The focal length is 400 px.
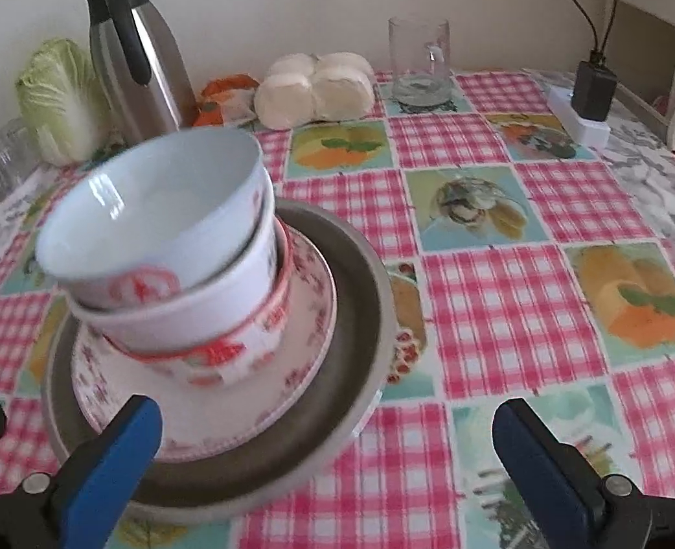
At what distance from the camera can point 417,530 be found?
0.18m

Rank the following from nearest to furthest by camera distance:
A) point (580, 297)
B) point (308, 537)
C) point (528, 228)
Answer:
1. point (308, 537)
2. point (580, 297)
3. point (528, 228)

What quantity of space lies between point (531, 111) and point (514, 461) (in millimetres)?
515

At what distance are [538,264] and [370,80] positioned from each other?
1.092ft

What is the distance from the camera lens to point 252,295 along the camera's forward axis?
16.7 cm

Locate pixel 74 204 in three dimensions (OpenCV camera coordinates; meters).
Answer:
(-0.134, -0.037, 0.169)

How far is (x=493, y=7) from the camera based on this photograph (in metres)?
0.53

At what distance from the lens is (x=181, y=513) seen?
14.8 centimetres

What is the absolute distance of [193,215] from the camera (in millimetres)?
187

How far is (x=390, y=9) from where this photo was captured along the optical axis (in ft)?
1.78

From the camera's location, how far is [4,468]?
0.692ft

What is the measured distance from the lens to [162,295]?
0.445 feet

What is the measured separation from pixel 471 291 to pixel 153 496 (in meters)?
0.25

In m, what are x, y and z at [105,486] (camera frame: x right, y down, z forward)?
(-0.051, 0.047, 0.068)

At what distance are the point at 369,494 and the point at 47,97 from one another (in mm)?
629

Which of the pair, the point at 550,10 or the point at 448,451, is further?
the point at 550,10

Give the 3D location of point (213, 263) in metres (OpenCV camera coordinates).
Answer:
(-0.046, -0.004, 0.141)

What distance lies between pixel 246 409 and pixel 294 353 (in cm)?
4.3

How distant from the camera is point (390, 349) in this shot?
0.19 m

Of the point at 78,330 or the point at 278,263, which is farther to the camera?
the point at 78,330

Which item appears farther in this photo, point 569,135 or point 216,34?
point 216,34

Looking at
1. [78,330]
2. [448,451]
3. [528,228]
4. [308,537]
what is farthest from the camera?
[528,228]

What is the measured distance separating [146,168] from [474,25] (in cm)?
61.5
